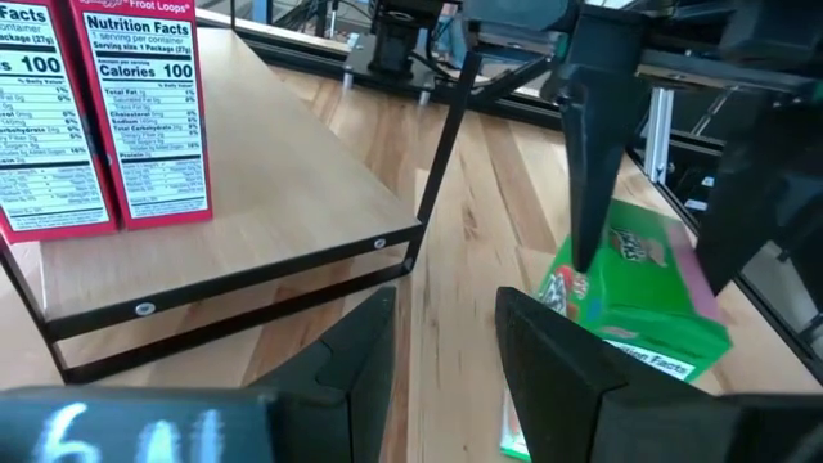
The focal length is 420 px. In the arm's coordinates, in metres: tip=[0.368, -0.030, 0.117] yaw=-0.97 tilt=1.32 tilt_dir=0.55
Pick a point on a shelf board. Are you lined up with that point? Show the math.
Shelf board: pixel (301, 199)
Spot straight below the gripper: below the image
Offset right in the image ≈ -0.070 m
Offset up in the image ≈ 0.155 m
Image right, in the arm's axes = (cos(yaw), sin(yaw)) = (cos(-0.97), sin(-0.97)) = (0.565, -0.825)
Image up, in the arm's axes = (-sin(yaw), cos(yaw)) = (0.825, 0.565)
Move = offset right · image right + offset up · image up = -0.070 · (0.565, -0.825) + 0.155 · (0.825, 0.565) = (0.088, 0.145) m
Goal = tip + move = (0.368, -0.030) + (0.088, 0.145) = (0.456, 0.115) m
Distance to move = √(0.088² + 0.145²) = 0.170 m
Lined up (within 0.02 m)? 0.170 ≥ 0.02, so no
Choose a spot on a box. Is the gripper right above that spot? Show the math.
Box: pixel (138, 32)
Spot straight below the gripper: below the image
Offset right in the image ≈ -0.129 m
Offset up in the image ≈ 0.102 m
Image right, in the arm's axes = (cos(yaw), sin(yaw)) = (cos(-0.97), sin(-0.97)) = (0.565, -0.825)
Image up, in the arm's axes = (-sin(yaw), cos(yaw)) = (0.825, 0.565)
Move = offset right · image right + offset up · image up = -0.129 · (0.565, -0.825) + 0.102 · (0.825, 0.565) = (0.011, 0.164) m
Goal = tip + move = (0.368, -0.030) + (0.011, 0.164) = (0.379, 0.134) m
Distance to move = √(0.011² + 0.164²) = 0.164 m
Lined up (within 0.02 m)? 0.164 ≥ 0.02, so no
